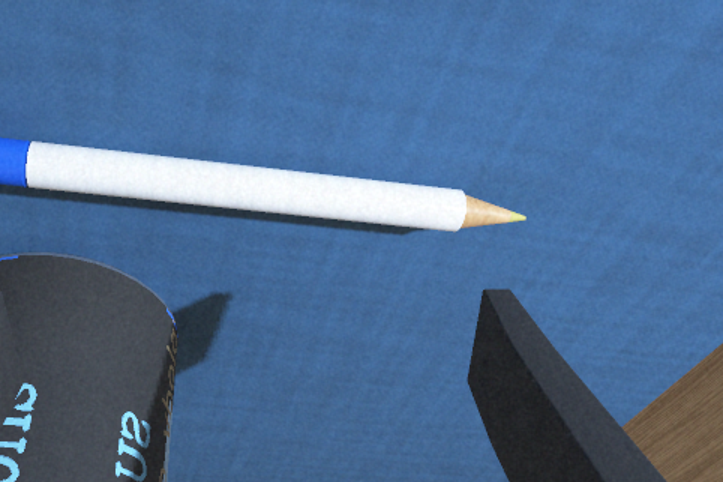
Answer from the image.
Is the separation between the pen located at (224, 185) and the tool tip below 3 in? yes
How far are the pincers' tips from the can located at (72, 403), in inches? 1.7 in
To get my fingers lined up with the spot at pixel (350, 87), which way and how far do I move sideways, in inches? right by 0.9 in
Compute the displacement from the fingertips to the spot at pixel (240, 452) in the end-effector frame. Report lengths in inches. left by 0.3 in; down by 4.6 in; forward by 3.4 in
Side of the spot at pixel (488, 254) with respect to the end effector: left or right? right
